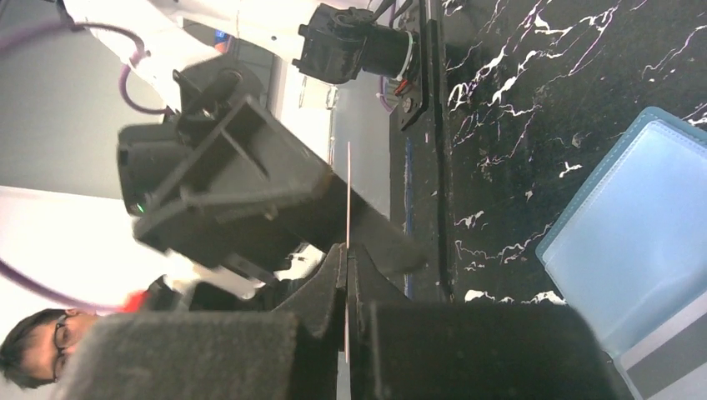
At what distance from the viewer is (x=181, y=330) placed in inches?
1.28

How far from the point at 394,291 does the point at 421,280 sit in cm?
31.4

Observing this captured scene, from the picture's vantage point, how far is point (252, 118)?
0.196 meters

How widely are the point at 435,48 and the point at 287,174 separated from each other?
1.123ft

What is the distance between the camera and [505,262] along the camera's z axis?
265mm

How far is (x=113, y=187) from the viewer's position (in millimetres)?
2277

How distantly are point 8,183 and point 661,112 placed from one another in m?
2.959

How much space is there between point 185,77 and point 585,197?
32.3cm

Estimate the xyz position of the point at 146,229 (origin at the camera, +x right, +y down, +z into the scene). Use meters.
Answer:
(-0.110, 0.014, 0.190)

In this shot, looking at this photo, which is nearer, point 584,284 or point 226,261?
point 584,284

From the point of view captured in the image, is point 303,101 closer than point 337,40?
No

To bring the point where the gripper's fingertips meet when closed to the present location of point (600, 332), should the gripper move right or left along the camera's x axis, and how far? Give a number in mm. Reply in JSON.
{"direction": "right", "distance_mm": 123}

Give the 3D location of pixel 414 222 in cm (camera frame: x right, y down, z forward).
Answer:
(7.2, 2.3, 42.7)

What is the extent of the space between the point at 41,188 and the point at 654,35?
9.406 ft

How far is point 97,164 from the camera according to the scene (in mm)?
2306

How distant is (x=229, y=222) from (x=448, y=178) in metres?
0.227

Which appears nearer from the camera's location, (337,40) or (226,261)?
(226,261)

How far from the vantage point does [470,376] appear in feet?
0.098

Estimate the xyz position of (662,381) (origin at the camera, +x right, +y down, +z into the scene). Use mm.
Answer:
(124, 72, 144)

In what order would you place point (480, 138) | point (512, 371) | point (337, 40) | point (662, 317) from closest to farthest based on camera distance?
1. point (512, 371)
2. point (662, 317)
3. point (480, 138)
4. point (337, 40)

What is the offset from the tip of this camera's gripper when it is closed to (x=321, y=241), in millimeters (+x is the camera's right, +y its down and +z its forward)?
(-21, 7, 102)

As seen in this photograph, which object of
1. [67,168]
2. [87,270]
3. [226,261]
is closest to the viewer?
[226,261]

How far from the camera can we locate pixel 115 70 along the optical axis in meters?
2.523

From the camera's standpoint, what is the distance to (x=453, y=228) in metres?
0.343

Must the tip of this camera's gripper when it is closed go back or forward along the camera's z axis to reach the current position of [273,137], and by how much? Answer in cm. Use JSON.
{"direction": "forward", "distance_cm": 3.5}

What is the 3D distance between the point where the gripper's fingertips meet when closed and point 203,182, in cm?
10.1

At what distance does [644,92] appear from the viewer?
183 mm
